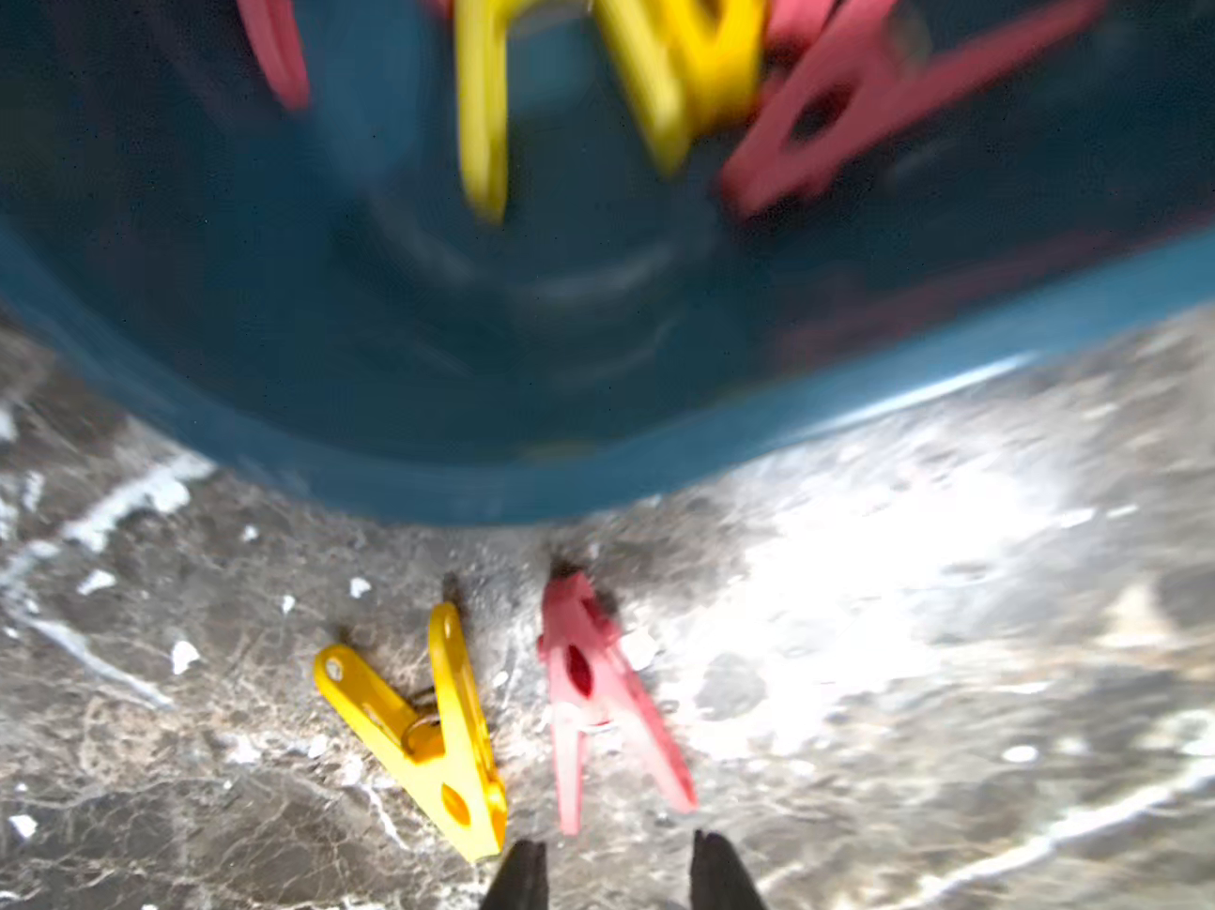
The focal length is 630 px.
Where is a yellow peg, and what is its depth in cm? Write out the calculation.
Position in the image: (722, 78)
Opposite edges: (669, 46), (765, 14)
Apparent size = sqrt((765 - 669)^2 + (46 - 14)^2) = 101 px
True size: about 1.4 cm
Depth = focal length * true size / apparent size = 630 * 1.4 / 101 = 8.7 cm
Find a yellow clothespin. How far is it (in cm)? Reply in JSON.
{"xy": [434, 753], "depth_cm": 13.5}
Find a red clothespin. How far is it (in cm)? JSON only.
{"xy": [597, 691], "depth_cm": 12.6}
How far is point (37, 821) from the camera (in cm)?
15.8
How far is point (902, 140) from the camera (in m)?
0.096
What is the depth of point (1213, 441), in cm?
11.9
